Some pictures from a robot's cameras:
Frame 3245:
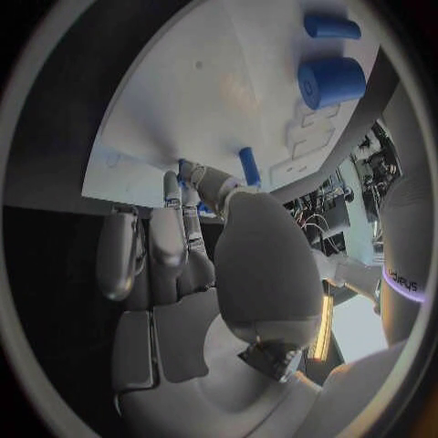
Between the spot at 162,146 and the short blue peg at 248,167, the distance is 0.093 meters.
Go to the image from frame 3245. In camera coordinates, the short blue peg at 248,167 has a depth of 0.130 meters.
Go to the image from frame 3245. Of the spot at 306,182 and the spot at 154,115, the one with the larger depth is the spot at 306,182.
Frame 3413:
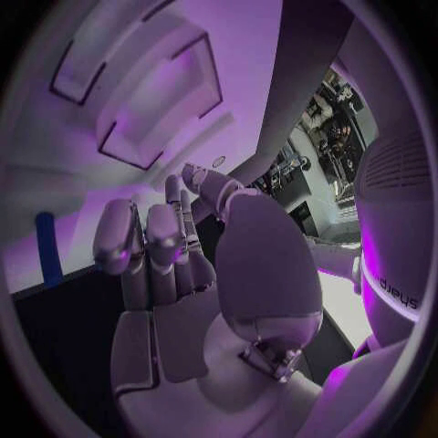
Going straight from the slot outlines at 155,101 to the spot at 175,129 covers 0.025 meters.
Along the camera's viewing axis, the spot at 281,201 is 1.469 meters out.
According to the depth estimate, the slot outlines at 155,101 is 0.052 meters from the camera.
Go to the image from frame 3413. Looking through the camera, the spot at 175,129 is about 0.076 meters away.
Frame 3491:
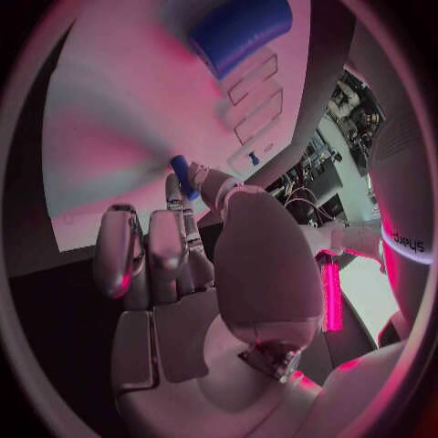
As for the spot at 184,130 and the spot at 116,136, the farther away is the spot at 184,130.
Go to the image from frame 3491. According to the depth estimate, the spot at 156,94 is 0.067 meters from the camera.
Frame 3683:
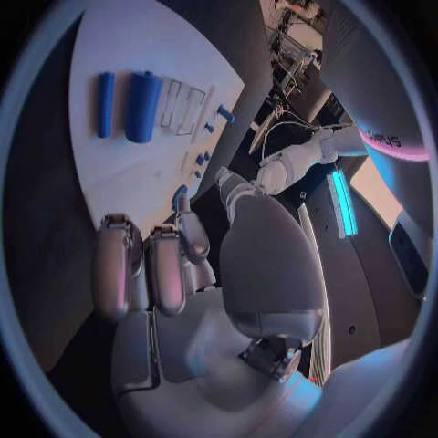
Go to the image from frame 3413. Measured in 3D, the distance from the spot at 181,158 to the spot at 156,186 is 0.044 meters.
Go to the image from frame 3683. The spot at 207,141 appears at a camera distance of 0.321 meters.
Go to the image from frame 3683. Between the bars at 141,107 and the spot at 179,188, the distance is 0.264 meters.
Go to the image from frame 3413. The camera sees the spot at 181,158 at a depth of 0.121 meters.
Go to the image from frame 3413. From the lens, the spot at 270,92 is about 0.108 meters away.
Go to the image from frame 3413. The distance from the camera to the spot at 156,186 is 0.137 meters.
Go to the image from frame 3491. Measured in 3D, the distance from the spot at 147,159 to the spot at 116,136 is 0.042 meters.
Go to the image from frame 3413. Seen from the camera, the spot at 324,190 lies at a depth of 2.514 meters.
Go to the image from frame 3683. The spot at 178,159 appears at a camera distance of 0.256 meters.
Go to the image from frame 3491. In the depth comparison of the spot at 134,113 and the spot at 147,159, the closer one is the spot at 134,113.
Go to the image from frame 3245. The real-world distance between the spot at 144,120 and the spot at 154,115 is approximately 0.009 meters.
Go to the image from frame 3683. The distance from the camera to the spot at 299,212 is 2.570 meters.
